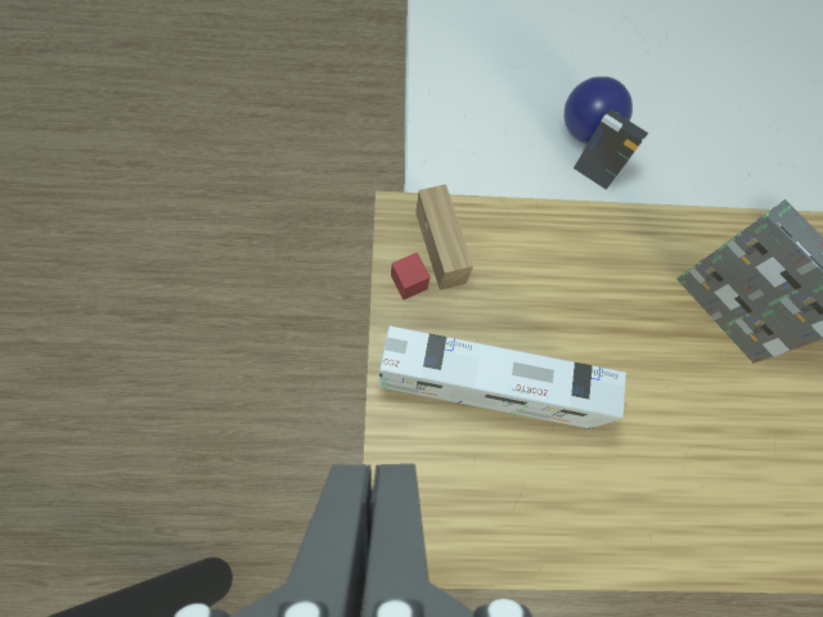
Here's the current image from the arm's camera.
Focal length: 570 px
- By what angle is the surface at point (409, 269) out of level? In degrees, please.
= 0
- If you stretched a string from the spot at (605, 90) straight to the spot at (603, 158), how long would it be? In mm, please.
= 54
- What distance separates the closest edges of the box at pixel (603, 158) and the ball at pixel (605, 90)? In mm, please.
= 5
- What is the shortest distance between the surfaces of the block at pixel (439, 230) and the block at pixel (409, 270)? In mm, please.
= 9
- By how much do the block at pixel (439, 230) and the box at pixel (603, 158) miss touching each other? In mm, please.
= 125
